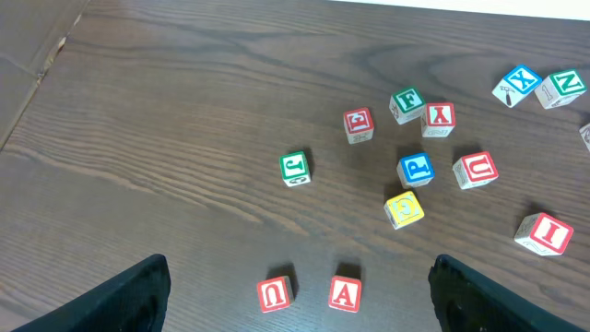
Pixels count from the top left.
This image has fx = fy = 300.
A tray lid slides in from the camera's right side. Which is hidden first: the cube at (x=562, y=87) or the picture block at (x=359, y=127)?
The cube.
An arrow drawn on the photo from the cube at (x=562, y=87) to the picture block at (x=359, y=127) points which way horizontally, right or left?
Left.
